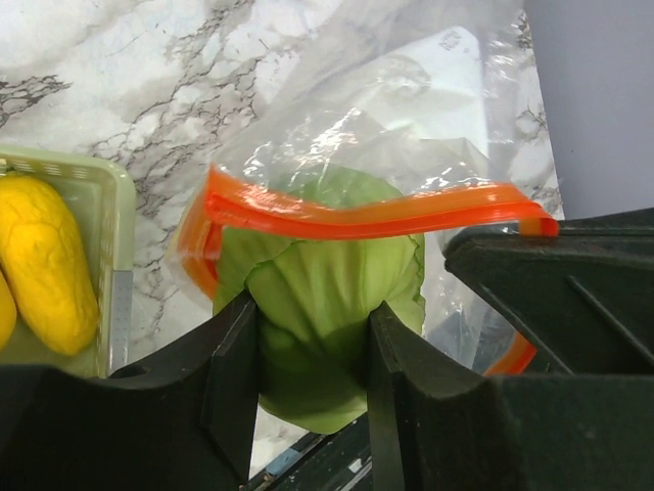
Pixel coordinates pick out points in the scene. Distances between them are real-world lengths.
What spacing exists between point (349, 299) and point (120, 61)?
28.8cm

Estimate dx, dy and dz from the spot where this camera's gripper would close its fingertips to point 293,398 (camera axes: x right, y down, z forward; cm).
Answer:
(-0.5, 2.7, -2.4)

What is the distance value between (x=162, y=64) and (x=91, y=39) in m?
0.049

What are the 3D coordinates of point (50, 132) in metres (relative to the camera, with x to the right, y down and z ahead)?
(-0.198, -0.083, 0.280)

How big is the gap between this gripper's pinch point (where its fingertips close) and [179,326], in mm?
233

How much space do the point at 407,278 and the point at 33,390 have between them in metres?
0.111

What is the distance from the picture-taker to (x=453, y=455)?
4.4 cm

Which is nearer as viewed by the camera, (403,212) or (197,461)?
(197,461)

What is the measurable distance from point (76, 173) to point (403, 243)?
0.229 meters

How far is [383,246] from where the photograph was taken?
12.1 centimetres

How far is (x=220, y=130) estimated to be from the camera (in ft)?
1.121

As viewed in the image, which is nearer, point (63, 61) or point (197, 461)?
point (197, 461)

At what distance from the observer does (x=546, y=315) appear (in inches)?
5.22

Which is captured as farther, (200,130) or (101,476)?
(200,130)

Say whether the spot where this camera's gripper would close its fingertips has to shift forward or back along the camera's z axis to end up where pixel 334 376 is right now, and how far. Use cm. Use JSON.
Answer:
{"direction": "back", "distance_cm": 2.8}

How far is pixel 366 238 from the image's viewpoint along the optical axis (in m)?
0.113

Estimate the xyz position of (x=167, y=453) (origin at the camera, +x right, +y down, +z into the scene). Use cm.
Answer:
(-2.5, 3.1, 6.1)

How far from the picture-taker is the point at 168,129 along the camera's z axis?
32.0 cm

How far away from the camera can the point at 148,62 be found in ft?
1.009

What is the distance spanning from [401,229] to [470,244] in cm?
2.9

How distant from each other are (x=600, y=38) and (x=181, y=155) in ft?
1.783

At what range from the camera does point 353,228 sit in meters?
0.112

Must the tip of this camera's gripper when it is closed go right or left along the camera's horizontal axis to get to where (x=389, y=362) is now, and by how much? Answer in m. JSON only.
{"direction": "right", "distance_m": 0.019}

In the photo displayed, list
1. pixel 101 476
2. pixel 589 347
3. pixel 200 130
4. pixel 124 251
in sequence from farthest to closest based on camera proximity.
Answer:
pixel 200 130 > pixel 124 251 > pixel 589 347 > pixel 101 476

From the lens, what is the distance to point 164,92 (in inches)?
12.42

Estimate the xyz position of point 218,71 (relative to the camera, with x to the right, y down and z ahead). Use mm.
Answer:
(-94, -151, 335)

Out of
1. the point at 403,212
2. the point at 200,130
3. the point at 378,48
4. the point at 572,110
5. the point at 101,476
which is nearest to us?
the point at 101,476
